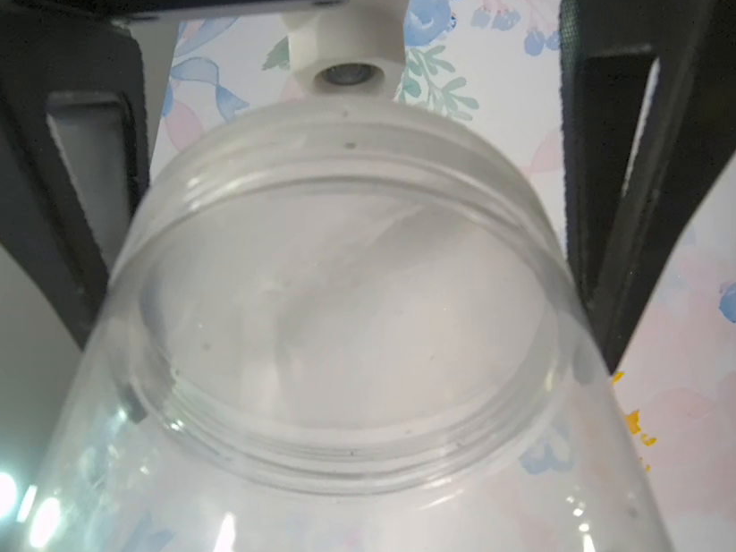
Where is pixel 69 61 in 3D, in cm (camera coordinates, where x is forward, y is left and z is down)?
(10.0, 5.0, -3.3)

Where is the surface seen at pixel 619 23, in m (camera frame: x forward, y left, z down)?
(0.106, -0.044, -0.041)

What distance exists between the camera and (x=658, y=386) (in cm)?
47.2

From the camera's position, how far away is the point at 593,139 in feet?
0.403

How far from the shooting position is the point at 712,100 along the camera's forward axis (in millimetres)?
86

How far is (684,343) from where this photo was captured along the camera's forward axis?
0.473 m

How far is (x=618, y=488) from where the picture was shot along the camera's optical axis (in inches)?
3.35

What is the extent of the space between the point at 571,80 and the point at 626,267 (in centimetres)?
4.3

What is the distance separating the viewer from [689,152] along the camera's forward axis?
0.091 metres

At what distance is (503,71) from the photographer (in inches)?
23.08

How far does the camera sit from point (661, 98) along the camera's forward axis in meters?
0.090

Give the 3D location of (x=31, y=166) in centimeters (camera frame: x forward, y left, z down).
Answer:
(8.8, 4.9, -1.5)

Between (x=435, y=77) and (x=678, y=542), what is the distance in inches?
17.24

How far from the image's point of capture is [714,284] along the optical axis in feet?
1.561
